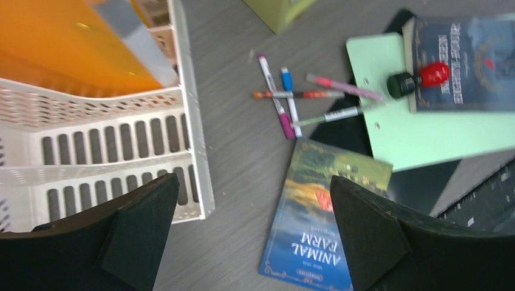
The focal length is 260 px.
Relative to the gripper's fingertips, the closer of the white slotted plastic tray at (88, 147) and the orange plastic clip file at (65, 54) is the orange plastic clip file.
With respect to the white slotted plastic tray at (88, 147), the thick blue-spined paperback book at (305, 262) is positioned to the right in the frame.
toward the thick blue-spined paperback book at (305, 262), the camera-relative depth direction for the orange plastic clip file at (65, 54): farther
